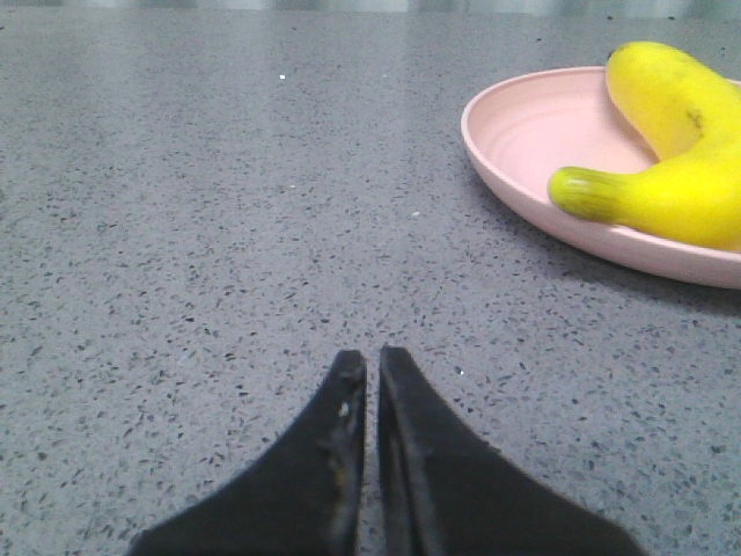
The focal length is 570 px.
Within the frame, could more equal-width items be lined up side by side to the left of the banana near [680, 104] than to its right? -> Yes.
From the camera's view, if a tape measure were pulled out from the gripper to reach the banana near [680, 104], which way would it extend, right or left? -> Right.
